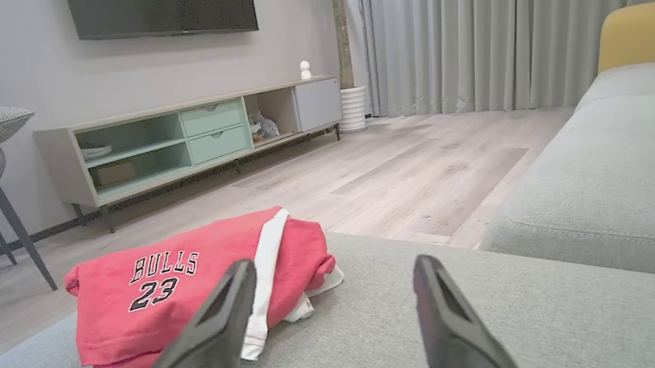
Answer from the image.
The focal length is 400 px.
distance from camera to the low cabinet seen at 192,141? 2.19m or so.
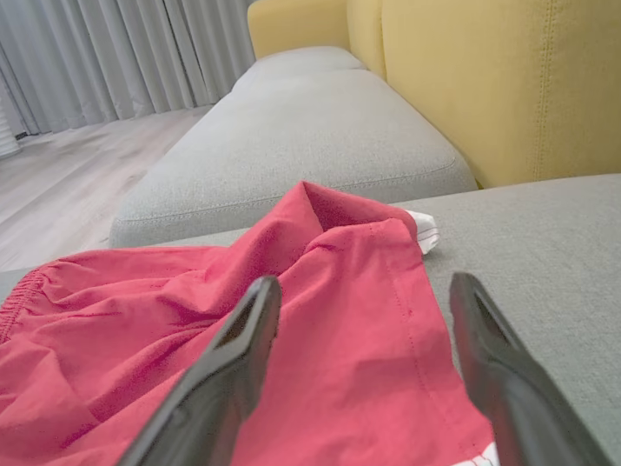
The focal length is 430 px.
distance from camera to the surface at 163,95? 3.59m or so.
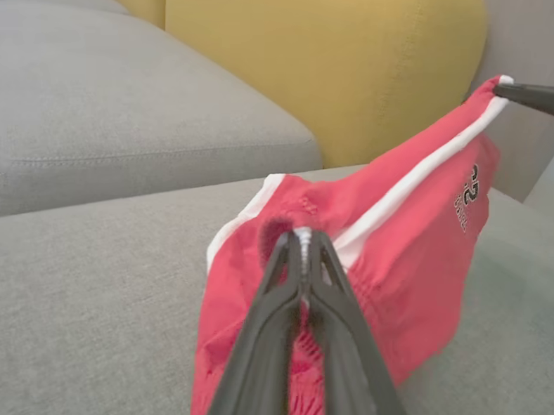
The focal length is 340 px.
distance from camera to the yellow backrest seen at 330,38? 0.71m or so.
